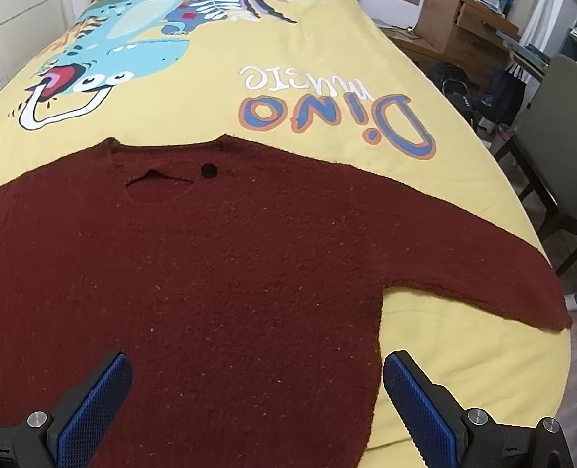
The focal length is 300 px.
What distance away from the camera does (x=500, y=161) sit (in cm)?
99.6

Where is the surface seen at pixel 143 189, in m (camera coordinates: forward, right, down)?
(0.349, -0.181, -0.060)

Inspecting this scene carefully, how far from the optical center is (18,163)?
1.224ft

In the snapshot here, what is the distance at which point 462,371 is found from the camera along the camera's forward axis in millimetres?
273

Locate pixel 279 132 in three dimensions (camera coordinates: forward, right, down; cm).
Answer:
(44.3, -1.2, -15.5)

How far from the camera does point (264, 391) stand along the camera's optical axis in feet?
0.784

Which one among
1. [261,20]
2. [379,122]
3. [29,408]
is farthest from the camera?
[261,20]

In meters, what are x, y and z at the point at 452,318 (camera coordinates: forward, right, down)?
(0.308, 0.195, 0.093)

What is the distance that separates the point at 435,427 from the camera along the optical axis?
0.064m

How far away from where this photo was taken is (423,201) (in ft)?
1.287

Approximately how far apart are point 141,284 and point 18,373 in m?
0.186

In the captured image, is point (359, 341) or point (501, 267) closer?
point (359, 341)

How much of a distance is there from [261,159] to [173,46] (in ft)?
1.898

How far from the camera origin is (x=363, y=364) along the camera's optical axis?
26.2 centimetres

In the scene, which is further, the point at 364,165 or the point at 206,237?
the point at 364,165

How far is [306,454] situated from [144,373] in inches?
6.47

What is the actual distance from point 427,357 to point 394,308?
66 mm

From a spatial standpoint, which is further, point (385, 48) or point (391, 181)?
point (385, 48)

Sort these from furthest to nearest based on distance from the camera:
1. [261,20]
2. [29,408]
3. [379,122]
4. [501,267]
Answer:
[261,20] > [379,122] > [501,267] > [29,408]

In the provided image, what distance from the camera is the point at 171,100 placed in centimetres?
48.1

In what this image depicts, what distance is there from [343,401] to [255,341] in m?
0.100

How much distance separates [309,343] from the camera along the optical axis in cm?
26.8

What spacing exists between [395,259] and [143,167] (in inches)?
13.34
